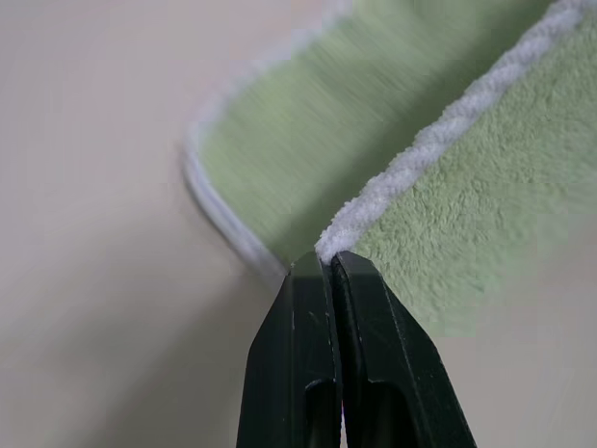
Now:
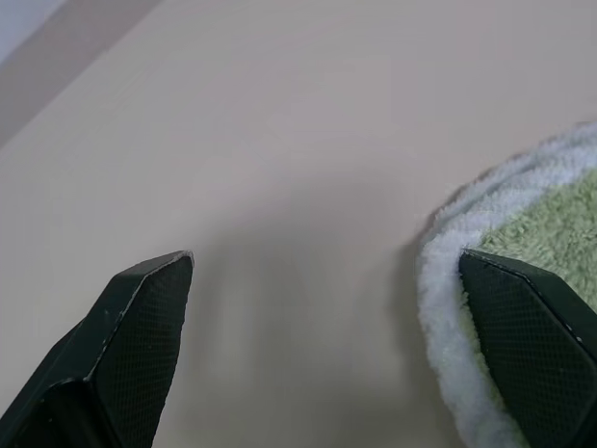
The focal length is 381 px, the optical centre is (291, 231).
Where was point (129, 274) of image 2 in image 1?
on the gripper
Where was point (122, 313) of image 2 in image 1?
on the gripper
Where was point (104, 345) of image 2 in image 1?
on the gripper
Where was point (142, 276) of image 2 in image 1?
on the gripper
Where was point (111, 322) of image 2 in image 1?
on the gripper
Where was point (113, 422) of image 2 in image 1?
on the gripper
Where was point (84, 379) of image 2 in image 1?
on the gripper
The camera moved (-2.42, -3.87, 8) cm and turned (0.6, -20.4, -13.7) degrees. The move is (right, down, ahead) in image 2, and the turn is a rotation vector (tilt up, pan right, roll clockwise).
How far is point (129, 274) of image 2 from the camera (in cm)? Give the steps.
Same point in image 1: it moves with the camera, so can't triangulate
Depth by eye ≈ 7.6 cm
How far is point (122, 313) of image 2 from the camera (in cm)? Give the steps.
Same point in image 1: it moves with the camera, so can't triangulate
Depth by eye ≈ 6.5 cm
